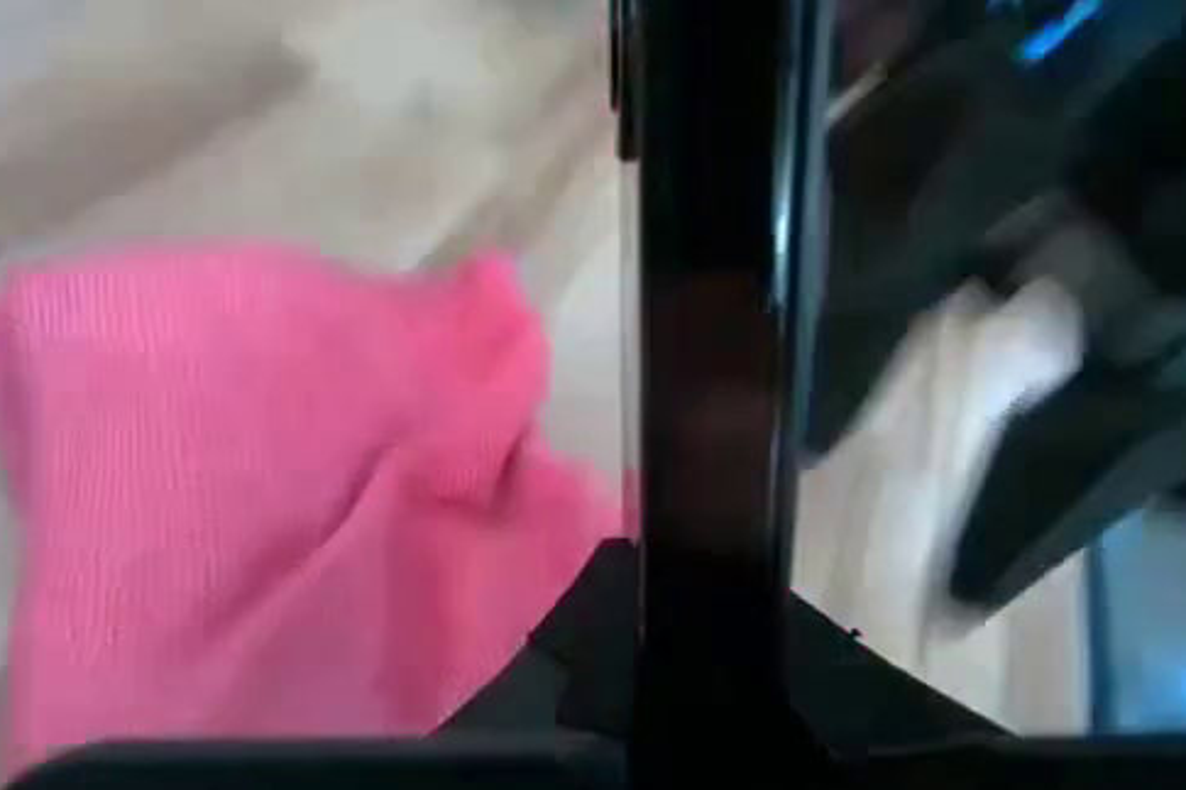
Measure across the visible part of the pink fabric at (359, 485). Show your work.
Real span ≈ 14.1 cm
Opposite edges: (23, 514), (573, 468)
Span in pixels = sqrt((573 - 23)^2 + (514 - 468)^2) = 552 px
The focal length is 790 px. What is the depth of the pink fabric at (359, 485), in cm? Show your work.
Depth = focal length * real span / span in pixels = 790 * 14.1 / 552 = 20.2 cm
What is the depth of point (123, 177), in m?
0.222
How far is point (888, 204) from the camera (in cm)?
15.5
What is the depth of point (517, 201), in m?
0.304
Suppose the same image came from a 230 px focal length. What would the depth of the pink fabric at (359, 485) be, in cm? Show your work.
Depth = focal length * real span / span in pixels = 230 * 14.1 / 552 = 5.9 cm
